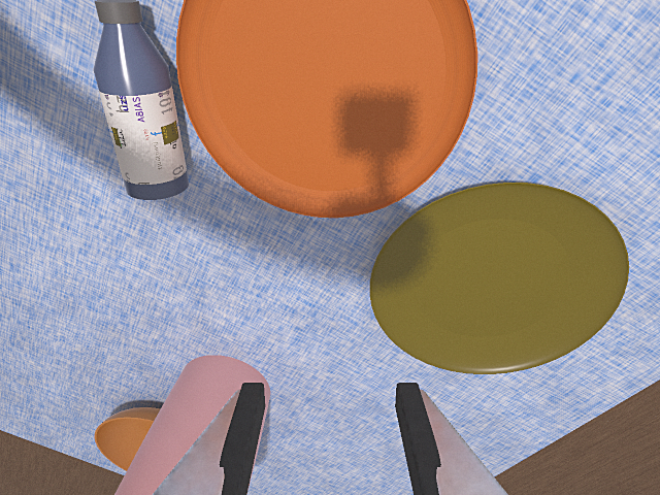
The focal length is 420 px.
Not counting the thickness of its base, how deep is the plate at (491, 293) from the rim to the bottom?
about 0.016m
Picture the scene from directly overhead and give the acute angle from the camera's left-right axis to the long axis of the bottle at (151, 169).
about 88 deg
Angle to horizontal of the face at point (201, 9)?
about 27 deg
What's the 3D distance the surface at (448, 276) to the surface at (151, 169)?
about 0.303m
